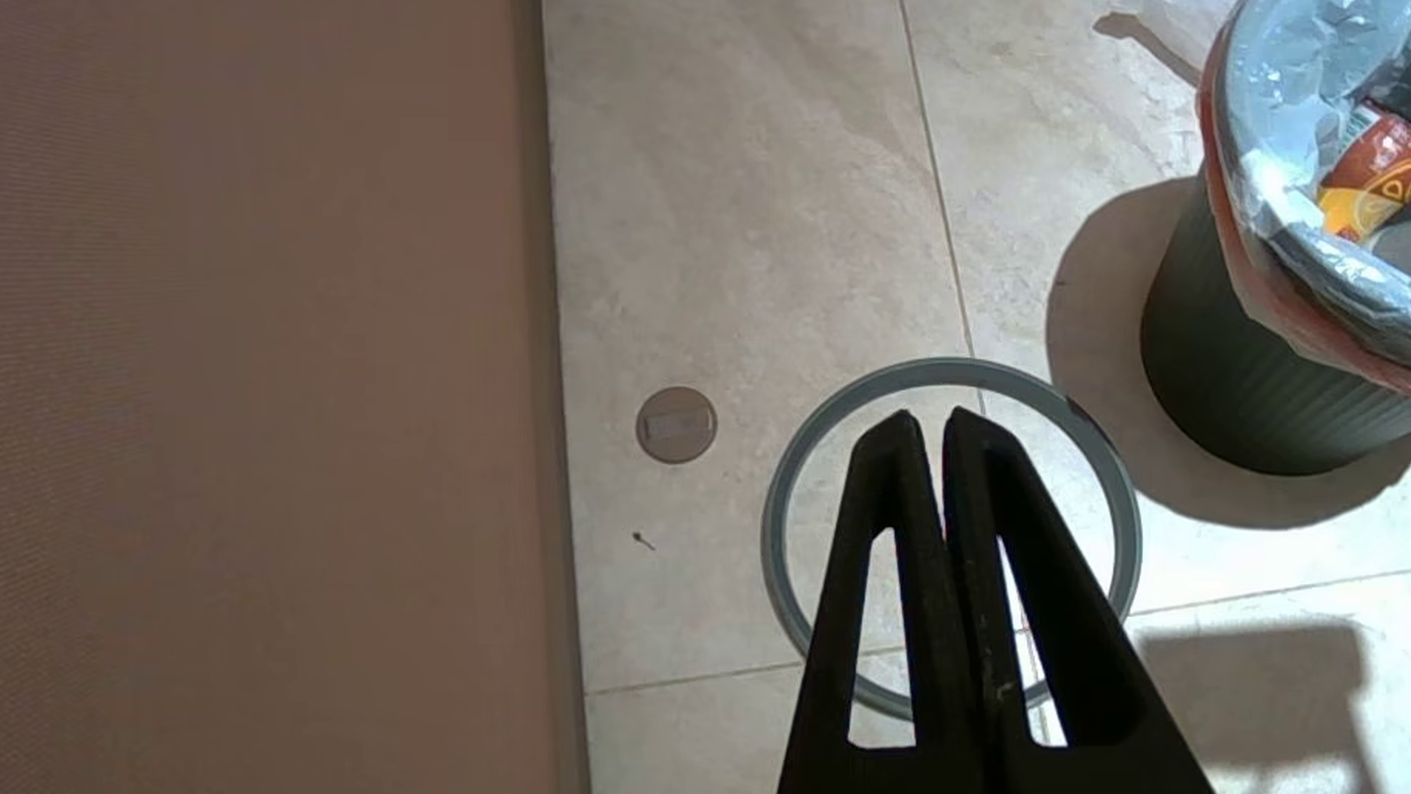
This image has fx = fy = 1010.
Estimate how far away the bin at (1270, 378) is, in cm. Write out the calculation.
True size: about 17.8 cm
Edges: (1155, 275), (1361, 460)
Size in the image = sqrt((1361 - 1155)^2 + (460 - 275)^2) = 277 px
Distance from the camera = focal length * true size / size in the image = 1010 * 17.8 / 277 = 64.9 cm
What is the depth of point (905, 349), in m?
0.737
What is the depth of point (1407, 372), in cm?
44.4
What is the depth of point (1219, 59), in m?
0.481
